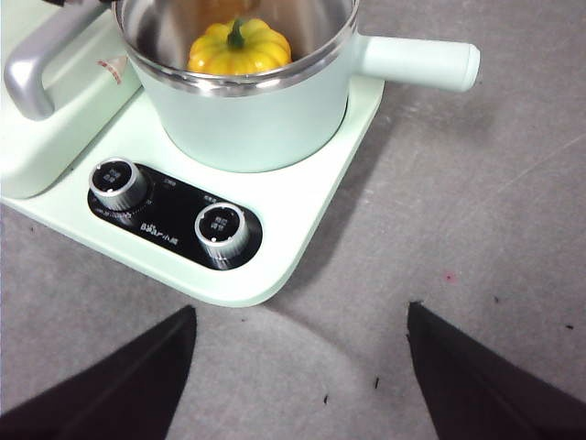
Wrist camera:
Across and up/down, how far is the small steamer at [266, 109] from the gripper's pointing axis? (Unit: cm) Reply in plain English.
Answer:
The alignment correction needed for the small steamer at [266, 109] in the end effector's frame is 2.1 cm left and 4.3 cm up.
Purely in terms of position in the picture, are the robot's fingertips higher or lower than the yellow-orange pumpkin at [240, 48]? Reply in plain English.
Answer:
The robot's fingertips are lower in the picture.
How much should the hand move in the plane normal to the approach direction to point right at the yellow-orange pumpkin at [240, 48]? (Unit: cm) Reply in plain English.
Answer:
The in-plane displacement from the gripper axis to the yellow-orange pumpkin at [240, 48] amounts to 4.4 cm left and 7.9 cm up.
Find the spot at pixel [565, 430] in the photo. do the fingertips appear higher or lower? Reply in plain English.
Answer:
In the photo, the fingertips appear higher than the spot at pixel [565, 430].
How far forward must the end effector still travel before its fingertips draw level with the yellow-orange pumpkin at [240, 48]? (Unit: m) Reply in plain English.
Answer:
The forward offset of the yellow-orange pumpkin at [240, 48] from the gripper's fingertips along the tool axis is 0.220 m.
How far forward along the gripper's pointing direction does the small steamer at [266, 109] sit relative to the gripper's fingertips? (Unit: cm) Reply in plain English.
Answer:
Along where the gripper points, the separation between its tips and the small steamer at [266, 109] is 15.5 cm.
